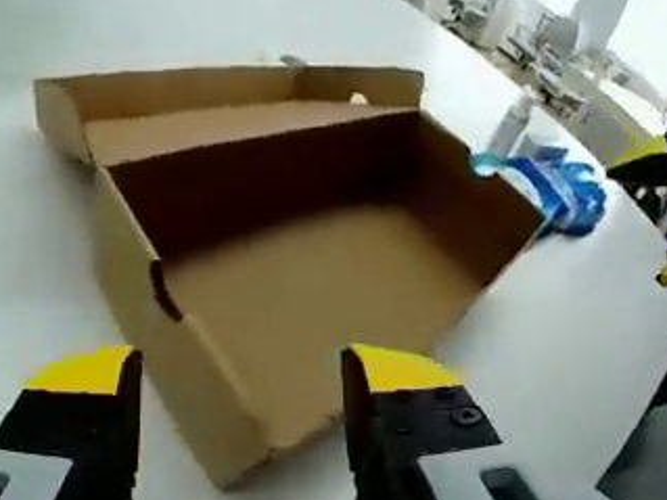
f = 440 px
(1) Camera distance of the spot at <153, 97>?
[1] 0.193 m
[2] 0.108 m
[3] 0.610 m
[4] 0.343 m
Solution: [4]
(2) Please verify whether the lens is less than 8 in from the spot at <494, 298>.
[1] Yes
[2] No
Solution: [2]
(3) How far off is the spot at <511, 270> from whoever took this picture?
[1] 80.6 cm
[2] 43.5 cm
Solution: [2]
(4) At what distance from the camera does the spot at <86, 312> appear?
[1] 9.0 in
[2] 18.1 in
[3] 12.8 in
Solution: [1]
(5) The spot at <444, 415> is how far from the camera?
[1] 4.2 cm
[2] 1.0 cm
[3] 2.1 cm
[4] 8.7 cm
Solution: [4]
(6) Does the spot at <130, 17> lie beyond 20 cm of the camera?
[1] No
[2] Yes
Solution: [2]
